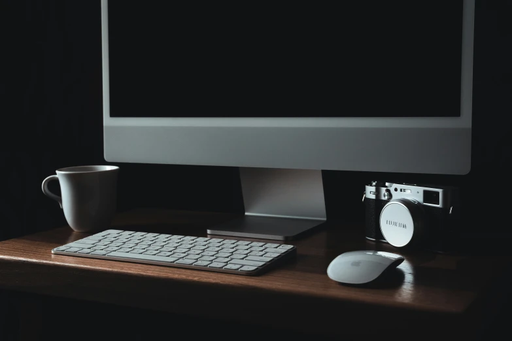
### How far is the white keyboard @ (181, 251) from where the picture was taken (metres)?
Around 0.880 metres.

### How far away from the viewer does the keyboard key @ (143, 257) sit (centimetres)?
The depth is 86.2 centimetres.

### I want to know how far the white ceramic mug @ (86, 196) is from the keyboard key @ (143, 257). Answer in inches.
About 8.2 inches.

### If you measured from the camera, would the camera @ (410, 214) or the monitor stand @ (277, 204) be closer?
The camera, by the look of it.

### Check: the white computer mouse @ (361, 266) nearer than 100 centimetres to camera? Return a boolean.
True

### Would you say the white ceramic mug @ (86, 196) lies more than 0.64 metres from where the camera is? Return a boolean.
True

